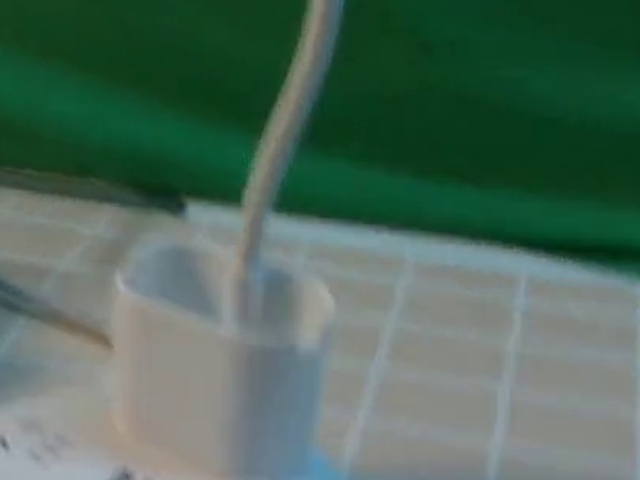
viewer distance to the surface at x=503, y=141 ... 67.0 centimeters
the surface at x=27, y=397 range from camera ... 52.6 centimeters
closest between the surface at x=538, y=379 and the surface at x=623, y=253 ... The surface at x=538, y=379
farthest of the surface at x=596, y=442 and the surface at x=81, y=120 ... The surface at x=81, y=120
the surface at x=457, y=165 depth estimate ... 67.7 centimeters
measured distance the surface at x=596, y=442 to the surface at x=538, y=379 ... 4.3 centimeters
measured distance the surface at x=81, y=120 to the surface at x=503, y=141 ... 20.0 centimeters
